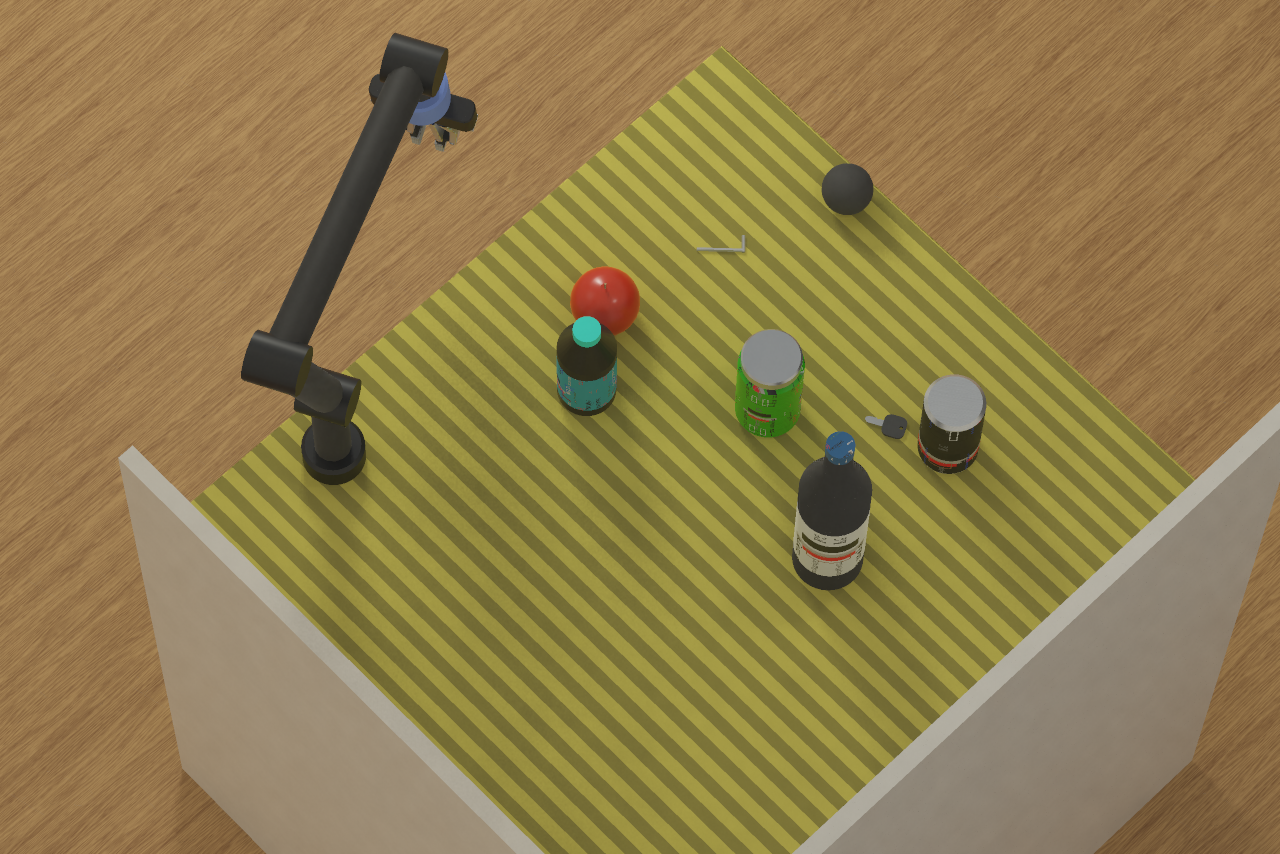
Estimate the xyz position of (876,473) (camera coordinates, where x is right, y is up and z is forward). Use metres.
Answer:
(0.253, -0.050, 5.572)

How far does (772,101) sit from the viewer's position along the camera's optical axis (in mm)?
5750

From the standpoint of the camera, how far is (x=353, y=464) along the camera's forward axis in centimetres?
553.4

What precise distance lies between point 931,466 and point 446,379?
0.531 metres

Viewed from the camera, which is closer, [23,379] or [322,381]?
[322,381]

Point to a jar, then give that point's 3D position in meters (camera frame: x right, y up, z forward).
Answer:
[769, 383], at (0.136, 0.046, 5.462)

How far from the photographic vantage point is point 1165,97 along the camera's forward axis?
6.567 metres

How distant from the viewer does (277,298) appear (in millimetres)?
6442

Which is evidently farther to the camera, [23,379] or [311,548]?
[23,379]

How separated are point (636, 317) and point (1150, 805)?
1016mm

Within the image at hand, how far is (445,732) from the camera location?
544.9 centimetres

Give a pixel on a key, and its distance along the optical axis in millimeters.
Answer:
(890,425), 5591 millimeters

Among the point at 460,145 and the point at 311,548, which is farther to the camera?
the point at 460,145

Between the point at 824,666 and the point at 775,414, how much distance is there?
0.899ft

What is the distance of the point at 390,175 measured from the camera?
651.1cm

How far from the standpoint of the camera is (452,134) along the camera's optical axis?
17.931 ft

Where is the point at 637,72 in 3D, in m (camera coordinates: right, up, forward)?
(-0.003, 0.448, 6.573)

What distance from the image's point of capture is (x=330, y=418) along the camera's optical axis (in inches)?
212.96

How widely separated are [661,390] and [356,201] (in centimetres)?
55.8
